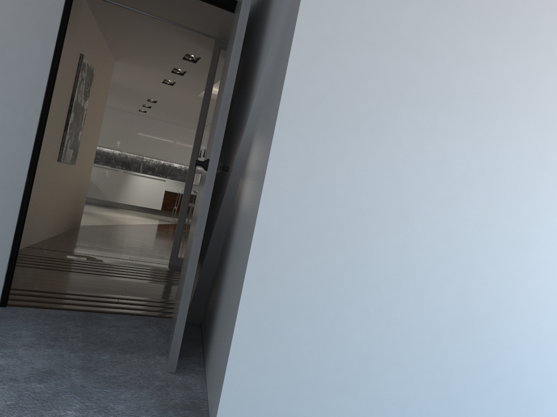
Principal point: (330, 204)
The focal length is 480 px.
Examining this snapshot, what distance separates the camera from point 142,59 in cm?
674

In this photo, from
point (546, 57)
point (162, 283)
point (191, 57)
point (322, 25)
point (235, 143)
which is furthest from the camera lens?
point (191, 57)

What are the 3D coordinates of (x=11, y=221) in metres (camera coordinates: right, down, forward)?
(-1.73, 0.10, 2.59)

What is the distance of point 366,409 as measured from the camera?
1822 millimetres

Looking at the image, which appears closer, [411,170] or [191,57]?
[411,170]

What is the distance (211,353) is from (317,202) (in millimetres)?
942

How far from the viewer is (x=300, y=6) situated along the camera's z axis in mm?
1692

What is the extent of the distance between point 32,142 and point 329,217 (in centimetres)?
188

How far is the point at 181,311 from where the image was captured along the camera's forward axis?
2171 millimetres

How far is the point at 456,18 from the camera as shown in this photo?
1.89 m

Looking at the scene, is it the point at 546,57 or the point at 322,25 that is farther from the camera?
the point at 546,57

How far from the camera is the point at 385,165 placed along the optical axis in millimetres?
1813

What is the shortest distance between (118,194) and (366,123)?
1186 centimetres

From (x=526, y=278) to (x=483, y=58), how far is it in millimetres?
935

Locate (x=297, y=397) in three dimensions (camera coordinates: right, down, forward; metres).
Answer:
(-0.12, 0.71, 1.74)

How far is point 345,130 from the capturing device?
176cm

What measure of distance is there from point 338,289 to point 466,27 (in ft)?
3.76

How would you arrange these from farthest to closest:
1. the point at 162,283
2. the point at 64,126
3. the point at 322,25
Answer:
1. the point at 64,126
2. the point at 162,283
3. the point at 322,25

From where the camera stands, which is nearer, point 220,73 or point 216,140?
point 216,140

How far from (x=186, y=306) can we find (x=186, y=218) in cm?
314

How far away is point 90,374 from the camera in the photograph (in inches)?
77.9

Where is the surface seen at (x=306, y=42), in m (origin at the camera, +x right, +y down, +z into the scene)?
(-0.09, -0.57, 1.70)

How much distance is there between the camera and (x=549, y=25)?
6.64 ft
